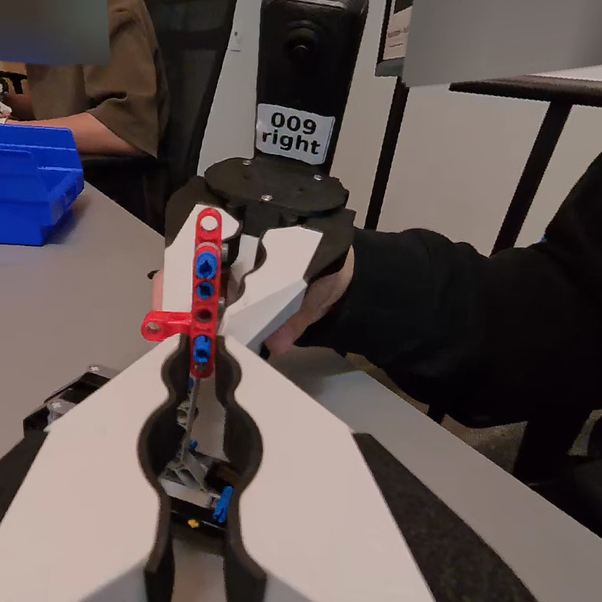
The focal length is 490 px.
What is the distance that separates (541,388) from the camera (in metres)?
0.415

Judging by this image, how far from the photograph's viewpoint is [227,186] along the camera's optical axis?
0.861 ft

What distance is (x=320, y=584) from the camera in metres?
0.064

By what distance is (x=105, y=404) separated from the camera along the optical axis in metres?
0.096

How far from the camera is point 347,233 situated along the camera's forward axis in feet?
0.828

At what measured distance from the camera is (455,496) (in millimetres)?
266

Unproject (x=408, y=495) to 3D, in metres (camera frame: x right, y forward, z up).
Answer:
(0.018, 0.084, -0.034)

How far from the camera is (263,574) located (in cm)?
6.3

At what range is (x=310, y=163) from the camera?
0.293 meters

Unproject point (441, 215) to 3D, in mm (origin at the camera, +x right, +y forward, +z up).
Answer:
(717, 3053, 415)

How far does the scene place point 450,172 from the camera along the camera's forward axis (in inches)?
118.12

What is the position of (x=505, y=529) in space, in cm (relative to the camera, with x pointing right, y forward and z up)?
(9.8, 25.0, -11.6)
